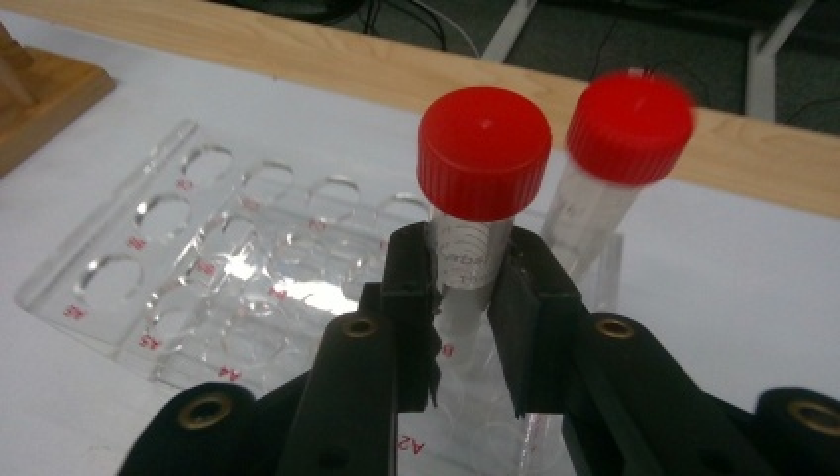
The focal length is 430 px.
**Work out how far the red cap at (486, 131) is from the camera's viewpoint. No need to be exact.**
0.05 meters

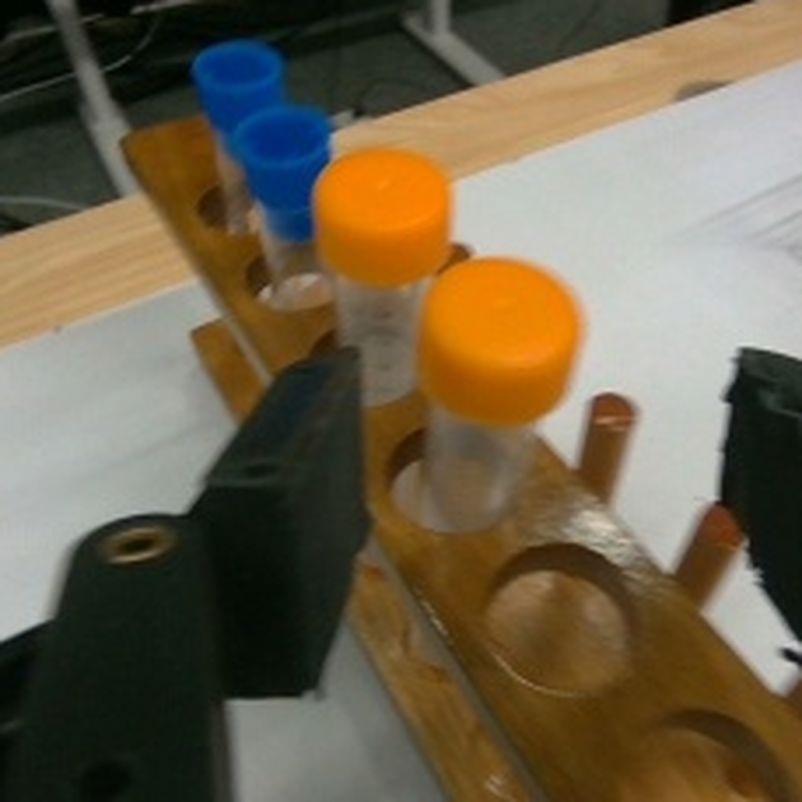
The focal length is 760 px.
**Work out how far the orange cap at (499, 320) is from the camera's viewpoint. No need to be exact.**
0.10 meters

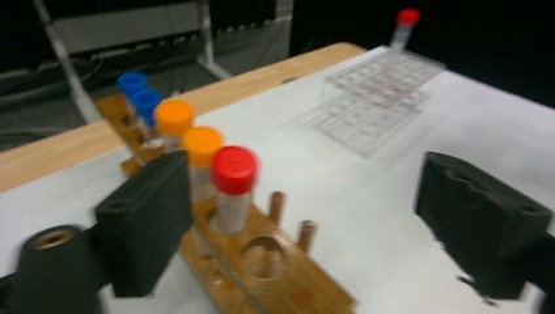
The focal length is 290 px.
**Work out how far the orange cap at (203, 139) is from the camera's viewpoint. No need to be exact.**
0.14 meters

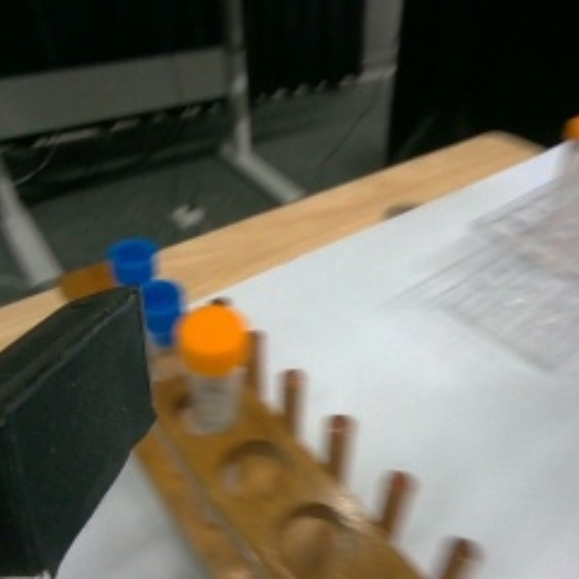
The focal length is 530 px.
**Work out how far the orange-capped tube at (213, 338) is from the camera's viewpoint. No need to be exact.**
0.16 meters

